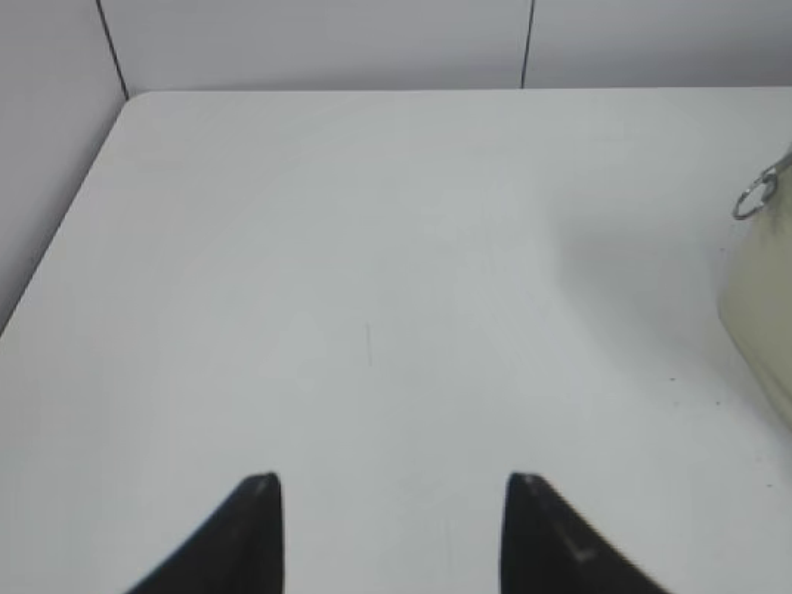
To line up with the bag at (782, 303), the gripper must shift right.
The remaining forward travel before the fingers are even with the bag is 28.4 centimetres.
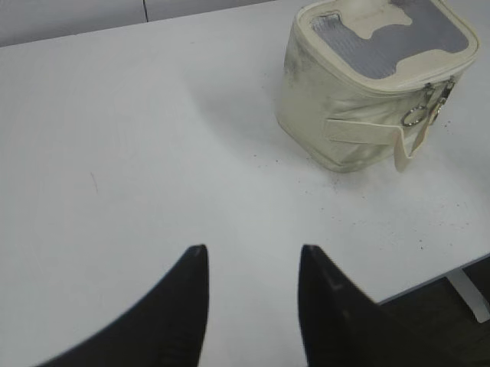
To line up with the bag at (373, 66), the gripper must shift right.
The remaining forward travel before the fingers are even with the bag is 27.8 centimetres.
